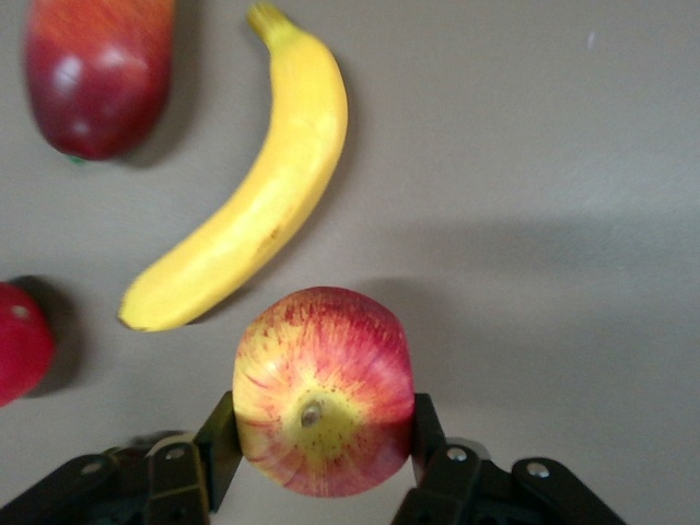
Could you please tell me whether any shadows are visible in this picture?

Yes, there are soft shadows visible in the picture.

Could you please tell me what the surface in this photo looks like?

It is a plain, smooth grey surface.

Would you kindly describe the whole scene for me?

A black gripper reaches in from the bottom of the view, with a red and yellow apple between its two fingers. A yellow banana lies beyond it, and two reddish, rounded objects are partly in view on the left. Everything rests on a plain grey background, with soft shadows around the items.

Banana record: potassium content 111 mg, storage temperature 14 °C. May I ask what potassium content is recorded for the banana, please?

The recorded potassium content of the banana is 111 mg.

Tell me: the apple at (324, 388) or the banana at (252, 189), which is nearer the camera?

The apple

